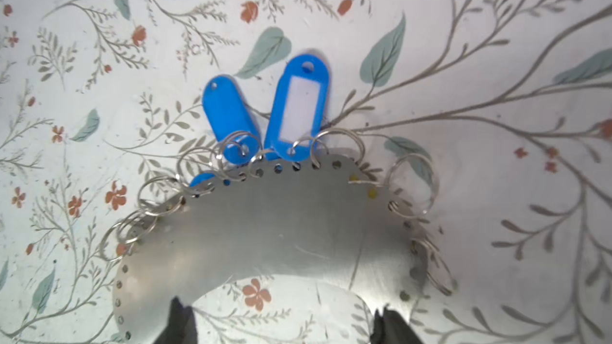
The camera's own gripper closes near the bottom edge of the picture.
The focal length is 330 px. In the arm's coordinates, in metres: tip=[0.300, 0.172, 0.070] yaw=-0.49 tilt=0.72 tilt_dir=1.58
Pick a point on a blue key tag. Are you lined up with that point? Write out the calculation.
Blue key tag: pixel (297, 116)
Going straight down, the gripper lands at: (333, 281)
Gap right in the picture ≈ -0.014 m
Gap up in the picture ≈ 0.071 m
Picture right, in the arm's axes = (cos(yaw), sin(yaw)) = (cos(-0.49), sin(-0.49)) = (0.882, -0.471)
Picture up, in the arm's axes = (-sin(yaw), cos(yaw)) = (0.471, 0.882)
Move = gap right * picture right + gap up * picture up = -0.014 * (0.882, -0.471) + 0.071 * (0.471, 0.882) = (0.021, 0.069) m
New position = tip + move = (0.300, 0.172) + (0.021, 0.069) = (0.321, 0.241) m
Length of the move = sqrt(0.021^2 + 0.069^2) = 0.072 m
Lined up (within 0.02 m)? 0.072 >= 0.02, so no
